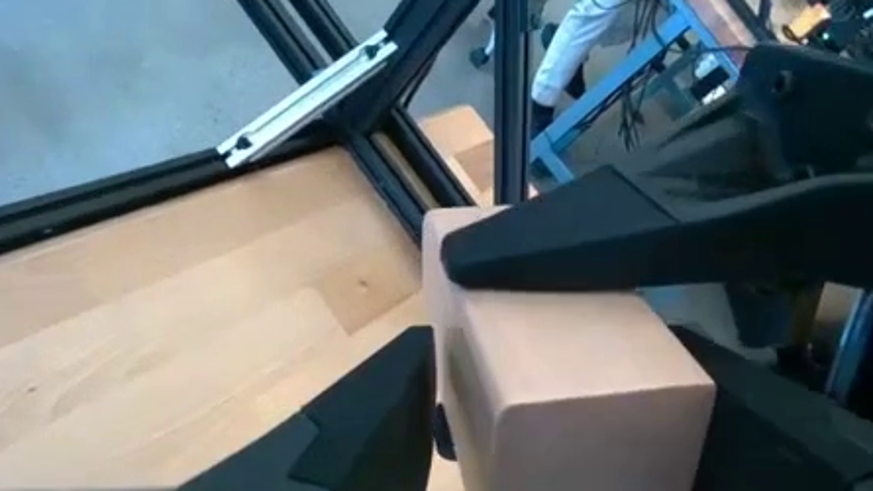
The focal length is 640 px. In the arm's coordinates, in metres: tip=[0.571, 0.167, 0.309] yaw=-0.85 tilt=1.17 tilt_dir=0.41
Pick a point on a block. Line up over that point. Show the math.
Block: pixel (575, 385)
Going straight down, the gripper lands at: (552, 359)
Gap right in the image ≈ -0.013 m, after correcting for the viewing angle (in raw pixels, the point is right of the landing spot)
Gap up in the image ≈ -0.018 m
Image right, in the arm's axes = (cos(yaw), sin(yaw)) = (cos(-0.85), sin(-0.85)) = (0.660, -0.751)
Image up, in the arm's axes = (-sin(yaw), cos(yaw)) = (0.751, 0.660)
Move = gap right · image right + gap up · image up = -0.013 · (0.660, -0.751) + (-0.018) · (0.751, 0.660) = (-0.022, -0.002) m
New position = tip + move = (0.571, 0.167) + (-0.022, -0.002) = (0.549, 0.165) m
Length of the move = √((-0.022)² + (-0.002)²) = 0.022 m
Lined up to begin with (within 0.02 m)? 0.022 ≥ 0.02, so no
